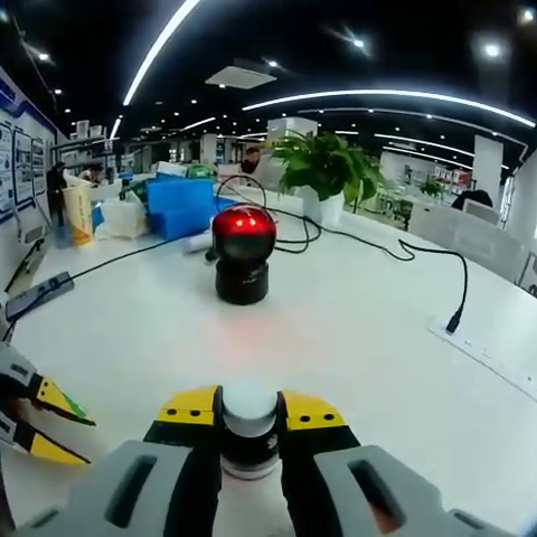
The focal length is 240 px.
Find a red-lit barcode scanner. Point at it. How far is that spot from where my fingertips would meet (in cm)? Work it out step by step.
Where the fingertips would meet: pixel (278, 372), depth ≈ 12.8 cm
Red-lit barcode scanner: pixel (243, 254), depth ≈ 31.0 cm
Ahead = object depth - fingertip depth = 31.0 - 12.8 = 18.2 cm
Right of the fingertips ≈ -3.1 cm
Down from the fingertips ≈ -8.4 cm
Total distance = √(ahead² + right² + down²) = √(18.2² + (-3.1)² + (-8.4)²) = 20.3 cm
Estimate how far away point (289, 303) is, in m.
0.352
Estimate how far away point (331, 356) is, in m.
0.259
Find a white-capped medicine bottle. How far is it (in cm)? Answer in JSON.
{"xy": [250, 430], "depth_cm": 8.7}
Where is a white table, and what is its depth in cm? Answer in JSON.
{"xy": [359, 336], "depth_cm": 28.9}
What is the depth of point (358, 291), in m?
0.391
